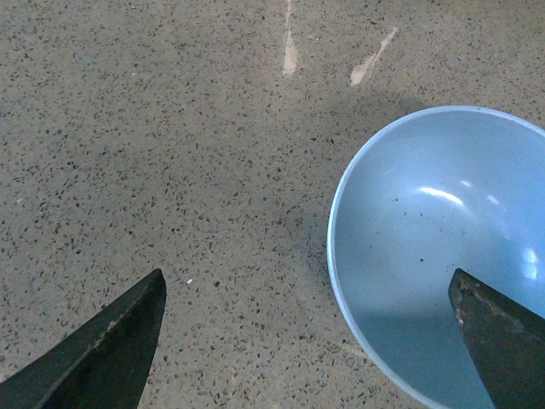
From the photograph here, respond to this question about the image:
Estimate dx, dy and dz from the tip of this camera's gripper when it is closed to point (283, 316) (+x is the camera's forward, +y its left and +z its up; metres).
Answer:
(0.080, 0.003, -0.036)

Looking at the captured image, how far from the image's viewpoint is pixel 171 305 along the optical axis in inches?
7.05

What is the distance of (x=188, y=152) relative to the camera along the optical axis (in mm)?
203

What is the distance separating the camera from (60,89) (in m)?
0.210

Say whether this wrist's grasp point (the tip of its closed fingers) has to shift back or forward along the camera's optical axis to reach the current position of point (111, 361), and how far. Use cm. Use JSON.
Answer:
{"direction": "back", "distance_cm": 2.9}

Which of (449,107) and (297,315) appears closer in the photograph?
(449,107)

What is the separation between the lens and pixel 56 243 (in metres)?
0.184

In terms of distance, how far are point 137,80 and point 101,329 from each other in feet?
0.604

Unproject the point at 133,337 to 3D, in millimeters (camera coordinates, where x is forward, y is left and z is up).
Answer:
(80, 33, -31)

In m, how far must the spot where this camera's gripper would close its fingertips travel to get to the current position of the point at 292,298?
0.087

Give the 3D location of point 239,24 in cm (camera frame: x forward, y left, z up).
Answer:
(23.1, 2.2, 12.7)

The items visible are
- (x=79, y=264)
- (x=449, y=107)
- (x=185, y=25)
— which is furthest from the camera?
(x=185, y=25)

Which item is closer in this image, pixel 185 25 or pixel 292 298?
pixel 292 298

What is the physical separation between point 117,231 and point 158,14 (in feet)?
0.496

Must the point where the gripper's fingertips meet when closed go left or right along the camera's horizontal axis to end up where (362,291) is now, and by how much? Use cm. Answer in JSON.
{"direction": "right", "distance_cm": 3.9}

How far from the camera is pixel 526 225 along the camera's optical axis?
186 mm

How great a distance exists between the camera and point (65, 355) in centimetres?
6.6

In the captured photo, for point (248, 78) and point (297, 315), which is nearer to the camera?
point (297, 315)

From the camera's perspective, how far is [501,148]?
17.0cm

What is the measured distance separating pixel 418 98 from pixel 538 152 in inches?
3.32

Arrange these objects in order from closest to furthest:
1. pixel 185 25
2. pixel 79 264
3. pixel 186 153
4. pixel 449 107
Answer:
pixel 449 107
pixel 79 264
pixel 186 153
pixel 185 25

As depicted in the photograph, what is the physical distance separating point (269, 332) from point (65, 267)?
0.377 feet

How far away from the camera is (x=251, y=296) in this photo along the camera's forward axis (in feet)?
0.601

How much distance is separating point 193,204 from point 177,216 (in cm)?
1.2

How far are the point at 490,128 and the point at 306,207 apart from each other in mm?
100

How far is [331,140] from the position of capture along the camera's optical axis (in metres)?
0.212

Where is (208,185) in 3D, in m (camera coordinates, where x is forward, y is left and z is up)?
(0.198, 0.037, 0.014)
